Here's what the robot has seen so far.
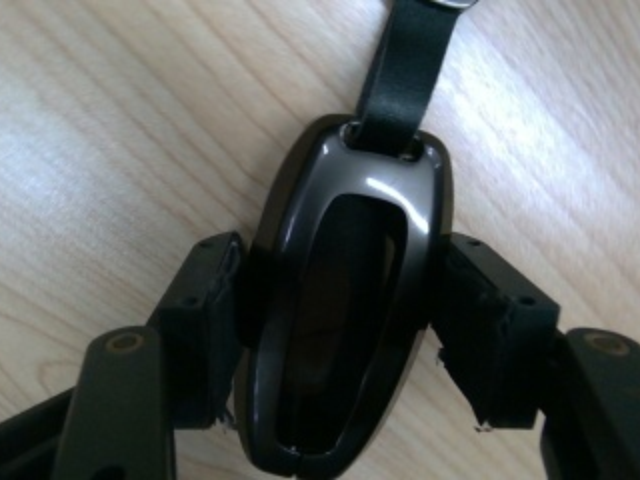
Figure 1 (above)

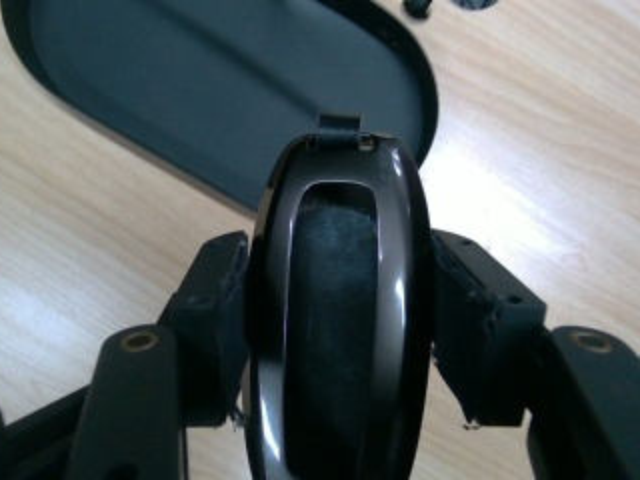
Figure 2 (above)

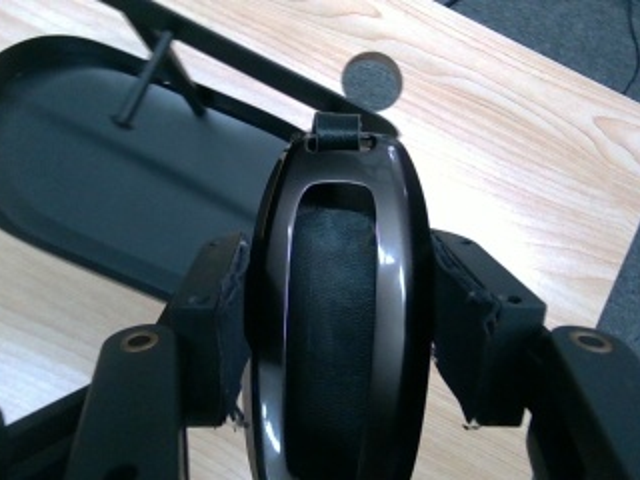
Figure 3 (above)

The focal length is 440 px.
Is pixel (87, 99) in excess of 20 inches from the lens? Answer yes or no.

No

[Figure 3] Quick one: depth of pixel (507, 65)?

The depth of pixel (507, 65) is 14.2 inches.

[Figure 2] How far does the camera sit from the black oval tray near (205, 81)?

The estimated depth of the black oval tray near (205, 81) from the camera is 11.8 inches.

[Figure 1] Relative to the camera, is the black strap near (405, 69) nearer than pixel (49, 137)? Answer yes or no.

Yes

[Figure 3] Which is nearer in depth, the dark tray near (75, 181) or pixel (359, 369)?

Between the dark tray near (75, 181) and pixel (359, 369), the lens is nearest to pixel (359, 369).

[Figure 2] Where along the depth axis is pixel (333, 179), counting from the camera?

From where the picture was taken, pixel (333, 179) is about 3.4 inches away.

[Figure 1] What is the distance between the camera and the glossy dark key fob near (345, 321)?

The depth of the glossy dark key fob near (345, 321) is 3.3 inches.

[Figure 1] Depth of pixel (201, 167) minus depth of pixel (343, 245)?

From the camera, pixel (201, 167) is more distant than pixel (343, 245) by 0.8 inches.

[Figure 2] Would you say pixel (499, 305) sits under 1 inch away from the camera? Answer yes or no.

No

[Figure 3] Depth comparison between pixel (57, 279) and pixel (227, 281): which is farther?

Comparing how far pixel (57, 279) and pixel (227, 281) are from the camera, the farther is pixel (57, 279).

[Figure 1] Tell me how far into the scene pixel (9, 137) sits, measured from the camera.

In camera coordinates, pixel (9, 137) has a depth of 3.8 inches.

